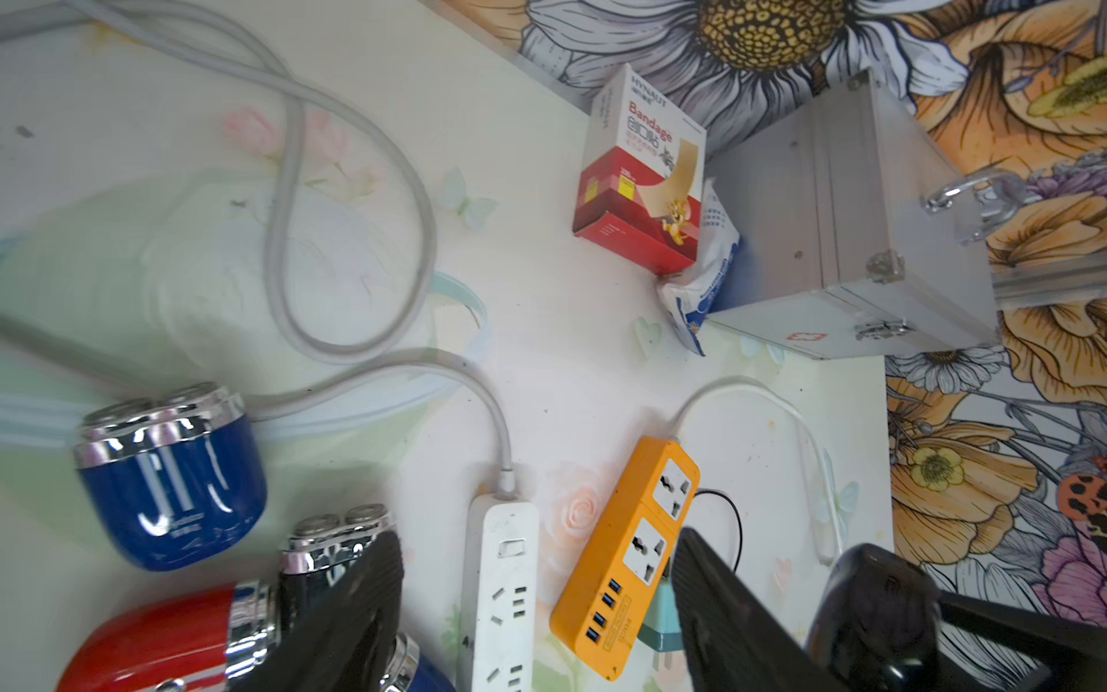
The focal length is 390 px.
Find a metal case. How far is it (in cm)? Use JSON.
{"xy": [839, 210], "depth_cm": 29.3}
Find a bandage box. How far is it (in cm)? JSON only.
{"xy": [640, 173], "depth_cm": 31.9}
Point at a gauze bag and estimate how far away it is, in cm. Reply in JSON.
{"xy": [700, 281], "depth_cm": 33.3}
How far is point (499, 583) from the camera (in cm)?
23.7
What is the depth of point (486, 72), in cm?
30.9
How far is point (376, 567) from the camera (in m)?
0.082
